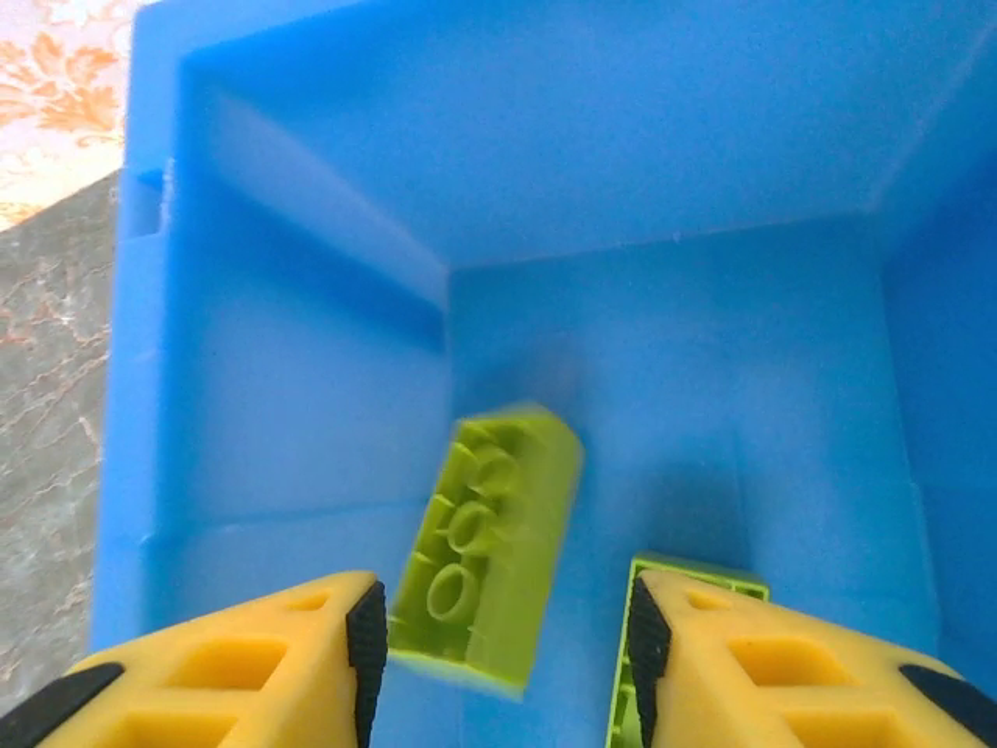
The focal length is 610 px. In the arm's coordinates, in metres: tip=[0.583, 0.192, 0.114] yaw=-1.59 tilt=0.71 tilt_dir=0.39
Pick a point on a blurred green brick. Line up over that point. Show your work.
Blurred green brick: at (485, 547)
Spot straight below the gripper: (603, 545)
Gap right in the picture ~ -0.019 m
Gap up in the picture ~ 0.004 m
Picture right, in the arm's axes = (cos(yaw), sin(yaw)) = (cos(-1.59), sin(-1.59)) = (-0.019, -1.000)
Picture up, in the arm's axes = (-sin(yaw), cos(yaw)) = (1.000, -0.019)
Move = gap right * picture right + gap up * picture up = -0.019 * (-0.019, -1.000) + 0.004 * (1.000, -0.019) = (0.004, 0.019) m
Goal = tip + move = (0.583, 0.192) + (0.004, 0.019) = (0.587, 0.211) m
Distance to move = sqrt(0.004**2 + 0.019**2) = 0.019 m
Lined up before the move (within 0.02 m)? 0.019 < 0.02, so yes
